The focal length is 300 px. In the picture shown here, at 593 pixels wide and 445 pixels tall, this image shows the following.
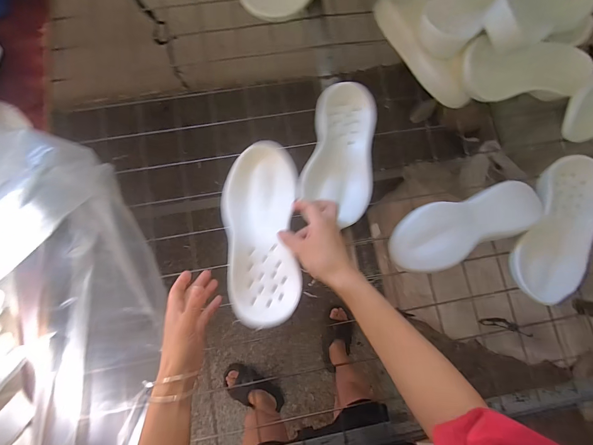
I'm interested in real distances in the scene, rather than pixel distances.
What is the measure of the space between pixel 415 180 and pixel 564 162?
0.559 metres

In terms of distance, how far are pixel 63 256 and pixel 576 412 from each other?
67.92 inches

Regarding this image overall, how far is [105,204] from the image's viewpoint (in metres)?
0.485

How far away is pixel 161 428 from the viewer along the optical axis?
1.058ft

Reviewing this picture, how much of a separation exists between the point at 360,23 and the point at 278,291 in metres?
0.556

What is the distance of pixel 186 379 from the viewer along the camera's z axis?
34.6cm

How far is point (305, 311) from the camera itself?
4.068 feet

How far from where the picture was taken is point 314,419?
3.751ft

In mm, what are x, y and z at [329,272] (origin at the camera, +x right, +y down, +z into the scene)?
(40, 61, 364)

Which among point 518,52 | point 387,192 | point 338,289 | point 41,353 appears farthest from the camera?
point 387,192

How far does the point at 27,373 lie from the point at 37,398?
0.042 meters

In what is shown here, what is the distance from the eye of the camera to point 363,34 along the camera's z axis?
23.85 inches

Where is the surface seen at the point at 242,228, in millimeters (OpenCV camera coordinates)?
(-82, 8, 453)

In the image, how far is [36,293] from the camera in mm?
455

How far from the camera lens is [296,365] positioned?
1.217 m

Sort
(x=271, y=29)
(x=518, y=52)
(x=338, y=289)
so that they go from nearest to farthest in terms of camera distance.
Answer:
(x=338, y=289) < (x=518, y=52) < (x=271, y=29)

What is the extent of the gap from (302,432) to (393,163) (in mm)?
888

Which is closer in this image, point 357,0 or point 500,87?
point 500,87

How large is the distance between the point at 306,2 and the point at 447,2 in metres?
0.259

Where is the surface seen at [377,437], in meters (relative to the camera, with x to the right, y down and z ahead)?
(0.129, 0.341, 0.477)

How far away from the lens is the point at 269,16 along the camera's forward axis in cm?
58.5

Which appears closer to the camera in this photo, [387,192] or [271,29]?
[271,29]

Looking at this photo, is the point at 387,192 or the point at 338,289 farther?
the point at 387,192
